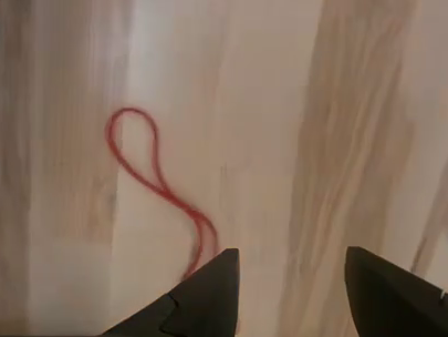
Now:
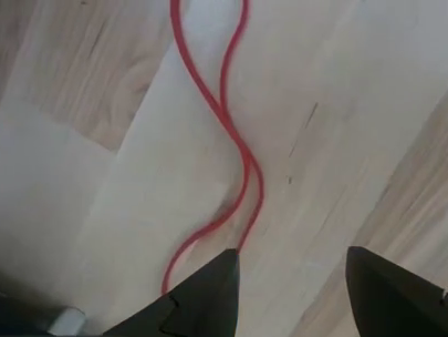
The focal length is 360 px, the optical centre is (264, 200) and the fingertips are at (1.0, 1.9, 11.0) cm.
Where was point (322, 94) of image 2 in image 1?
[223, 160]
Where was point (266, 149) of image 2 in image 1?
[204, 205]
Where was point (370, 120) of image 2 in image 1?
[261, 163]
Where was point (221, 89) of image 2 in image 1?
[160, 180]
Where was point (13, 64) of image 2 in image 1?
[29, 216]
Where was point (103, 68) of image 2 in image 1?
[84, 196]
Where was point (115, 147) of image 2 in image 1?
[110, 241]
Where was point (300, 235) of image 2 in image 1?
[252, 250]
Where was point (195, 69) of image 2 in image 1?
[139, 175]
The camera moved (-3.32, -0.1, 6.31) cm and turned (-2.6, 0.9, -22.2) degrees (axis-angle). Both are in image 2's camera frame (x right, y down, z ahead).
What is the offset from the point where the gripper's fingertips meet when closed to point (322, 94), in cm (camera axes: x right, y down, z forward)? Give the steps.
Match in image 1: (223, 160)
Lens distortion: small
Corrected for the turn = (223, 160) rotated by (2.6, -0.9, 22.2) degrees = (239, 130)
Shift in x = 239 − 322 = -83 px
Pixels from centre = 239 − 264 = -25 px
Depth = (focal length × move right − pixels from centre × move ahead) ÷ shift = (360 × (-3.32) − (-25) × 6.31) ÷ (-83) = (-1195.2 − (-157.75)) ÷ (-83) = -1037.45 ÷ (-83) = 12.5 cm
Right of the camera = (x − centre x) × depth ÷ focal length = (322 − 264) × 12.5 ÷ 360 = 2.0 cm
Down from the camera = (y − centre y) × depth ÷ focal length = (94 − 200) × 12.5 ÷ 360 = -3.7 cm
From the fingertips = (right, down, depth) − fingertips = (2.0, -3.7, 12.5) − (1.0, 1.9, 11.0) = (1.0, -5.6, 1.5) cm
Between the fingers? no
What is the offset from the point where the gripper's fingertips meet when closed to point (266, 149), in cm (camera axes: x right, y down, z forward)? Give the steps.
Match in image 1: (204, 205)
Lens distortion: small
Corrected for the turn = (204, 205) rotated by (2.6, -0.9, 22.2) degrees = (204, 165)
Shift in x = 204 − 266 = -62 px
Pixels from centre = 204 − 264 = -60 px
Depth = (focal length × move right − pixels from centre × move ahead) ÷ shift = (360 × (-3.32) − (-60) × 6.31) ÷ (-62) = (-1195.2 − (-378.6)) ÷ (-62) = -816.6 ÷ (-62) = 13.2 cm
Right of the camera = (x − centre x) × depth ÷ focal length = (266 − 264) × 13.2 ÷ 360 = 0.1 cm
Down from the camera = (y − centre y) × depth ÷ focal length = (149 − 200) × 13.2 ÷ 360 = -1.9 cm
From the fingertips = (right, down, depth) − fingertips = (0.1, -1.9, 13.2) − (1.0, 1.9, 11.0) = (-0.9, -3.8, 2.2) cm
Between the fingers? no
